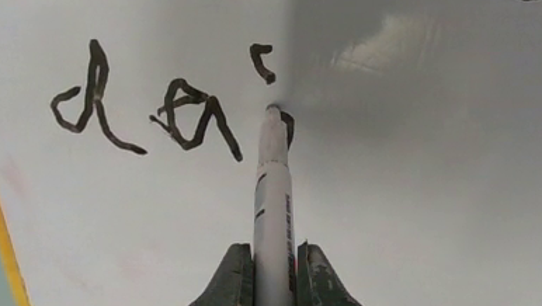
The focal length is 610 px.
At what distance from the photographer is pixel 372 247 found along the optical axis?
22.0 centimetres

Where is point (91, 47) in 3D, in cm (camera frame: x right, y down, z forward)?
(-5.4, -3.2, 18.6)

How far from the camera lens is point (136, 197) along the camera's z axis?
0.218 meters

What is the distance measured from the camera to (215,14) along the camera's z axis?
17.6cm

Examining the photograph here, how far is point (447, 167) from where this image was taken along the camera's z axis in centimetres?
19.7

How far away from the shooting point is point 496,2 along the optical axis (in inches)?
6.48

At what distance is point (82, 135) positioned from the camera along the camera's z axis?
0.672 feet

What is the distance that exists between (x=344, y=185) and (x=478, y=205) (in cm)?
4.6

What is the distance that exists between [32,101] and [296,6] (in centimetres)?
9.2

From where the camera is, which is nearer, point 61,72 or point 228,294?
point 228,294

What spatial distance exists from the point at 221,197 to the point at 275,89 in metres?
0.048

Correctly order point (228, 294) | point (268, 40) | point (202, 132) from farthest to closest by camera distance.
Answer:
1. point (202, 132)
2. point (268, 40)
3. point (228, 294)

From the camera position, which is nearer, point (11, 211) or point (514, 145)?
point (514, 145)

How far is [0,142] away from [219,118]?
0.258 ft

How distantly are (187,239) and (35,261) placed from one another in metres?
0.066

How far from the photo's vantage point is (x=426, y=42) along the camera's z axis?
0.569 feet

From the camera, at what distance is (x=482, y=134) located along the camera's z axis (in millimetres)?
188

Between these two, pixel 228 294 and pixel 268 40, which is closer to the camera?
pixel 228 294

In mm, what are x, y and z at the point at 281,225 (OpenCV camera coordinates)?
(2, 17, 138)

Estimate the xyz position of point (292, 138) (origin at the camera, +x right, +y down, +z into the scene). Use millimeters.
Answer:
(7, -5, 196)

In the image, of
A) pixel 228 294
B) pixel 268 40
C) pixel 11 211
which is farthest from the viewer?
pixel 11 211

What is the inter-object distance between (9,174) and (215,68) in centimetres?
9.0

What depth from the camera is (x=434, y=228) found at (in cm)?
21.1
